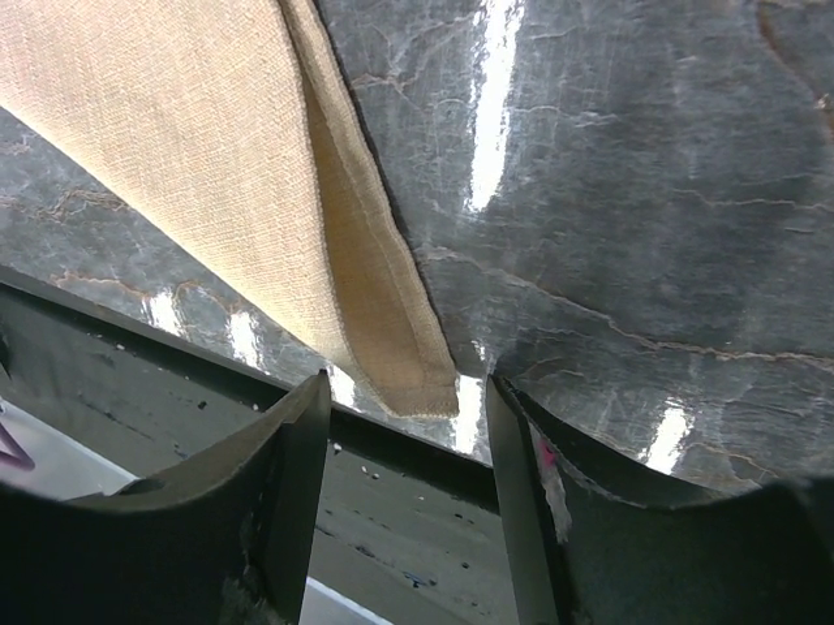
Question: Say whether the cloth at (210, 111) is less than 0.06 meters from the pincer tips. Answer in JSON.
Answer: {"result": false}

